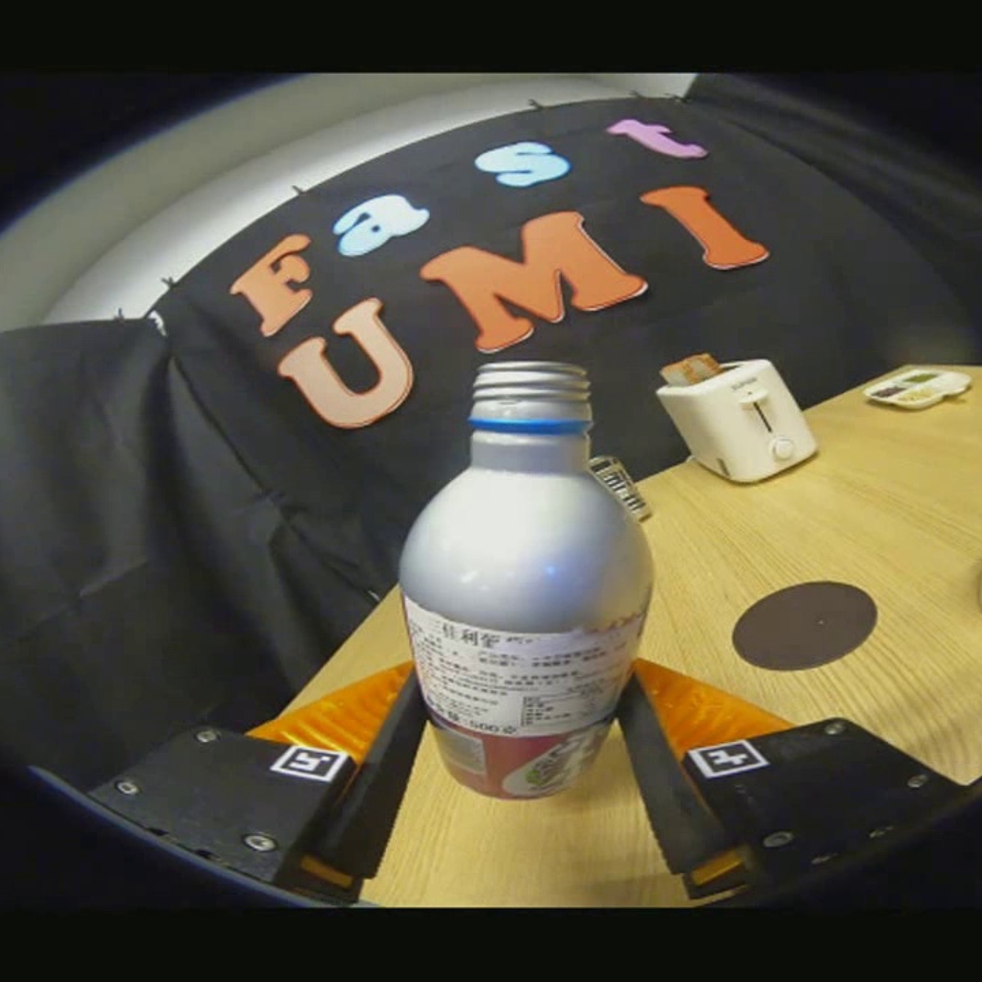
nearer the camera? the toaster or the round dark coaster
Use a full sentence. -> Of the round dark coaster and the toaster, the one nearer the lens is the round dark coaster.
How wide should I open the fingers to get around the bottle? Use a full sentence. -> The real width of the bottle is roughly 6.0 cm.
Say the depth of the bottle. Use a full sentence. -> In this image, the depth of the bottle is roughly 9.2 cm.
